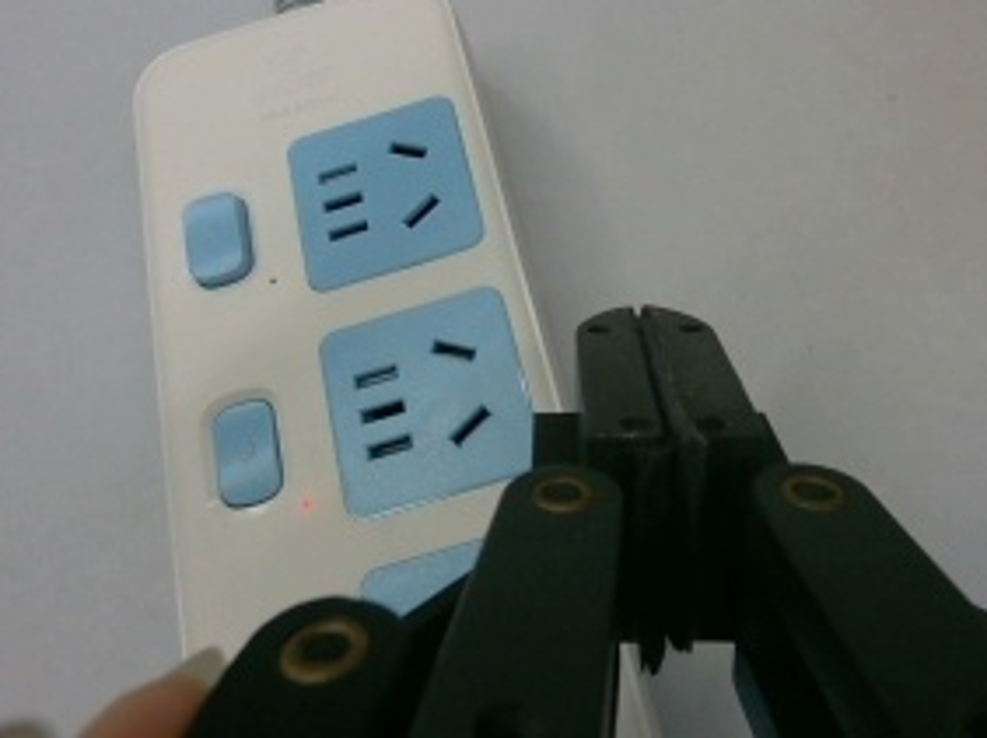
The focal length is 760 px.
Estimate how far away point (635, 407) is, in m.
0.083
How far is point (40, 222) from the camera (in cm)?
18.9
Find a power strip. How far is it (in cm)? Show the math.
Position in the image: (351, 362)
Edge pixels: (154, 356), (518, 266)
Span in pixels = √((518 - 154)² + (356 - 266)²) = 375 px
Real span ≈ 7.1 cm
Distance = focal length × real span / span in pixels = 760 × 7.1 / 375 = 14.4 cm
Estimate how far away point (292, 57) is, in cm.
16.1
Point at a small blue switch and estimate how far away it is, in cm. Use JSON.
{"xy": [218, 236], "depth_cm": 14.8}
